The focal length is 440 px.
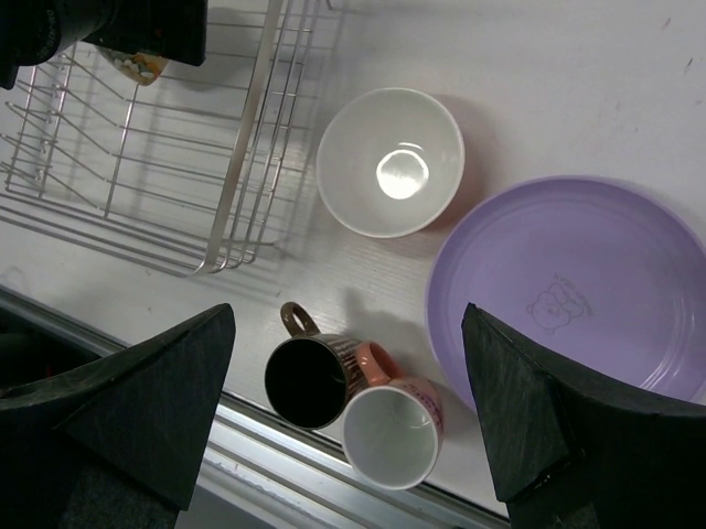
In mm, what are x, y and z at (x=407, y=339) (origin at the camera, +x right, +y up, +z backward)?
(40, -68, -378)

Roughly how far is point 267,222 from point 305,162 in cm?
6.9

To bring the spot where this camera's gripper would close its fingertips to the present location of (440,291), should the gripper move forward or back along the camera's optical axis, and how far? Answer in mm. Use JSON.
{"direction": "forward", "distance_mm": 208}

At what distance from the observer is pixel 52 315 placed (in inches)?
20.66

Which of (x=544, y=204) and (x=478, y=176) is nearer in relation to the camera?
(x=544, y=204)

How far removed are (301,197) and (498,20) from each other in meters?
0.231

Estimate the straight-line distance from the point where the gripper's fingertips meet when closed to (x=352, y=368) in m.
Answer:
0.176

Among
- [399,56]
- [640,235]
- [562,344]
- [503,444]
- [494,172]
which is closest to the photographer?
[503,444]

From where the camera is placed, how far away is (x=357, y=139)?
1.193 feet

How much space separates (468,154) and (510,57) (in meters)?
0.087

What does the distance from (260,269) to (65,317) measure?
280 millimetres

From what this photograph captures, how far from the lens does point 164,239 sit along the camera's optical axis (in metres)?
0.472

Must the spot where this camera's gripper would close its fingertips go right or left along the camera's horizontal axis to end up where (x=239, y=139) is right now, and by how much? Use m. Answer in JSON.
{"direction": "left", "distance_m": 0.082}

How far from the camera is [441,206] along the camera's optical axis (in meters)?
0.329

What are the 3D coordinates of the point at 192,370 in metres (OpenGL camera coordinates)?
(-0.045, -0.029, -0.115)

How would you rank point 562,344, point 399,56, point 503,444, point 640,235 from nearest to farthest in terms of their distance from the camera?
1. point 503,444
2. point 640,235
3. point 562,344
4. point 399,56

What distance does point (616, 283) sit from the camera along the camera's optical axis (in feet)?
1.057

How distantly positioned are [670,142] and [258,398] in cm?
41.3

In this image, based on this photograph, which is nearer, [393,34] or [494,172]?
[494,172]

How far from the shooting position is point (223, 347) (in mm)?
139

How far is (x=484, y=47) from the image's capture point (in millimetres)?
366

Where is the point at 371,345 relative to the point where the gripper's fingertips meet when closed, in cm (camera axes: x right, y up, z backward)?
(1.2, -4.5, -18.2)

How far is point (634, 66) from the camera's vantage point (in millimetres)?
328

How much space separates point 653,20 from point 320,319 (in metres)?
0.361

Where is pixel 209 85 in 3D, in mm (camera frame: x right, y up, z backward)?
(-163, 189, -460)

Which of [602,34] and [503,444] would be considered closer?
[503,444]

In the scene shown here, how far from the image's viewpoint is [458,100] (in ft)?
1.220
